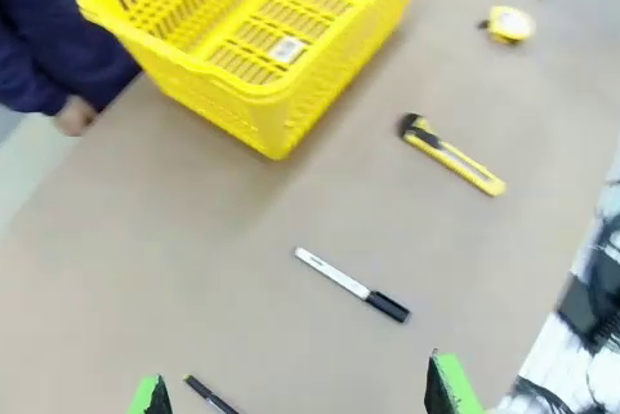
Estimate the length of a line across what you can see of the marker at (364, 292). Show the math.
Physical span ≈ 13.7 cm
Edge pixels: (295, 250), (407, 318)
Apparent span = √((407 − 295)² + (318 − 250)²) = 131 px
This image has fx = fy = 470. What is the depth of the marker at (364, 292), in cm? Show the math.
Depth = focal length × physical span ÷ apparent span = 470 × 13.7 ÷ 131 = 49.2 cm
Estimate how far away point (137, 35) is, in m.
0.374
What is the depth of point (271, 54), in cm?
57.4
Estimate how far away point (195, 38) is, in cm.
56.1
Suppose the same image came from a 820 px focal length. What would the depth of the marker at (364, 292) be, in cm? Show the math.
Depth = focal length × physical span ÷ apparent span = 820 × 13.7 ÷ 131 = 85.8 cm
